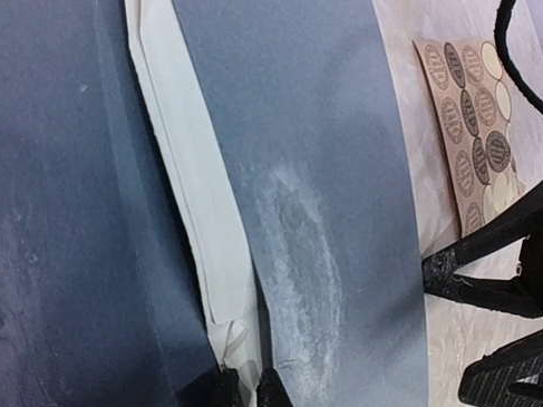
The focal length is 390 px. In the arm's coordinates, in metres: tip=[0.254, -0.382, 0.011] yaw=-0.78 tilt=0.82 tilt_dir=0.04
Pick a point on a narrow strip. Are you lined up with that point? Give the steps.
Narrow strip: pixel (187, 176)
Going straight down, the gripper lands at: (243, 380)
Gap right in the image ≈ -0.015 m
Gap up in the image ≈ 0.054 m
Image right, in the arm's axes = (cos(yaw), sin(yaw)) = (cos(-0.78), sin(-0.78)) = (0.711, -0.703)
Image up, in the arm's axes = (-sin(yaw), cos(yaw)) = (0.703, 0.711)
Move = gap right · image right + gap up · image up = -0.015 · (0.711, -0.703) + 0.054 · (0.703, 0.711) = (0.027, 0.049) m
Target = tip + move = (0.254, -0.382) + (0.027, 0.049) = (0.281, -0.333) m
Length of the move = √(0.027² + 0.049²) = 0.056 m
Lined up (within 0.02 m)? 0.056 ≥ 0.02, so no
